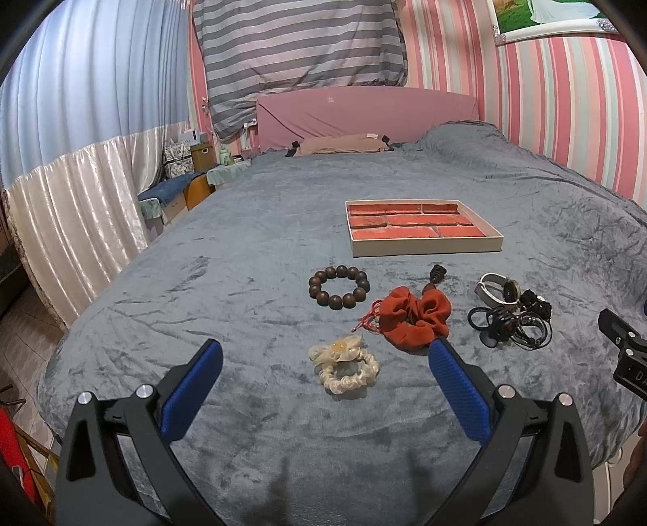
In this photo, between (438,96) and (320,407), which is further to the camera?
(438,96)

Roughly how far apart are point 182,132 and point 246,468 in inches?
104.72

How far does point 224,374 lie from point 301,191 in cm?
72.8

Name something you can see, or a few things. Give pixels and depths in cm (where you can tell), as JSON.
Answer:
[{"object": "cream scrunchie", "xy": [343, 366], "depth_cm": 26.8}, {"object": "wooden bead bracelet", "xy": [339, 286]}, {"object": "rust scrunchie", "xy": [414, 315], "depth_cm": 29.4}, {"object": "grey blanket", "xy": [242, 259], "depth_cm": 49.2}]

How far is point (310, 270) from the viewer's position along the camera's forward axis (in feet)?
1.451

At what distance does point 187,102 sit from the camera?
5.953ft

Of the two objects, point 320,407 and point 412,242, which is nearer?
point 320,407

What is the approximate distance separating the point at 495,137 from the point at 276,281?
6.206 ft

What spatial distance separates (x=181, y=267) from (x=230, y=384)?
0.342 metres

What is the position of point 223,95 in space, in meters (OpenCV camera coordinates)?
(-0.900, -1.518, 1.710)

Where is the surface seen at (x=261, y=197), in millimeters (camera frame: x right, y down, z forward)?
(-224, -242, 849)

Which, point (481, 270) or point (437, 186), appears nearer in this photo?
point (481, 270)

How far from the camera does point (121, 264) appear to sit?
114.8 cm

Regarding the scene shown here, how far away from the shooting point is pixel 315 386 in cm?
24.8

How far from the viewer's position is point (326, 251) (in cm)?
49.1

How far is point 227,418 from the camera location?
21.4cm

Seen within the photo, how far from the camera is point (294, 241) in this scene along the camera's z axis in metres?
0.541

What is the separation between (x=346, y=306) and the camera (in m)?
0.356
